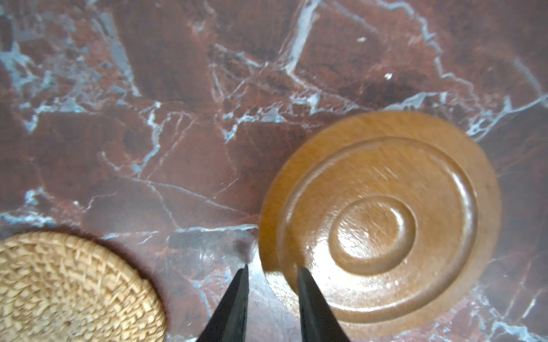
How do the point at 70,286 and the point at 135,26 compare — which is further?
the point at 70,286

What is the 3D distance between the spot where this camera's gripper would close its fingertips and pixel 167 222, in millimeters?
59

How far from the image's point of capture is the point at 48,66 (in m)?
0.081

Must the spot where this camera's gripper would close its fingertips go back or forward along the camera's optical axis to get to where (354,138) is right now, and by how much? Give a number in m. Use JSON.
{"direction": "back", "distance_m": 0.017}

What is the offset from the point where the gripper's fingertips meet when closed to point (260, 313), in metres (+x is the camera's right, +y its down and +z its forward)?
(-0.007, 0.027, 0.017)

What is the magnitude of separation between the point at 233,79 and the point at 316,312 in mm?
90

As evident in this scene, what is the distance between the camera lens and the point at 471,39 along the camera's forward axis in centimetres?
8.0

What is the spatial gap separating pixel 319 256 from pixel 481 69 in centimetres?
10.5

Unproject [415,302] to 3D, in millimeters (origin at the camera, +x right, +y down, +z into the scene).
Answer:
(72, 63, 97)

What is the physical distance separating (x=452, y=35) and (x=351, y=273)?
107 mm

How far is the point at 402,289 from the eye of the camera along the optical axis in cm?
9.7

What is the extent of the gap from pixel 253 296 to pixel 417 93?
0.126m

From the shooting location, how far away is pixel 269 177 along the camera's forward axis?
93 millimetres

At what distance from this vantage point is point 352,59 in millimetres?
81

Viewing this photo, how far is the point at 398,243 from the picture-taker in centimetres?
9.2

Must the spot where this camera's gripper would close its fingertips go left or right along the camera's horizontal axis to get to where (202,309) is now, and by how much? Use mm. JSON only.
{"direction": "left", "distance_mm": 40}

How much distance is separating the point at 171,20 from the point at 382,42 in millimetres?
87

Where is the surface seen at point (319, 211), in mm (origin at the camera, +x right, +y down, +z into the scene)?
(21, 17, 86)

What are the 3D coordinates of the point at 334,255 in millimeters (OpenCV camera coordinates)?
(29, 38, 92)

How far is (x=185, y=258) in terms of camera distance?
0.103 m

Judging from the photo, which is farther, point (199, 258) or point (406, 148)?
point (199, 258)

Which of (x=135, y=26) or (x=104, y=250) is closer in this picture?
(x=135, y=26)

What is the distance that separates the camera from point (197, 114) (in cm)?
8.6

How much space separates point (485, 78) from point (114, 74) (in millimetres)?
161

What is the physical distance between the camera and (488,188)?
8.6 cm
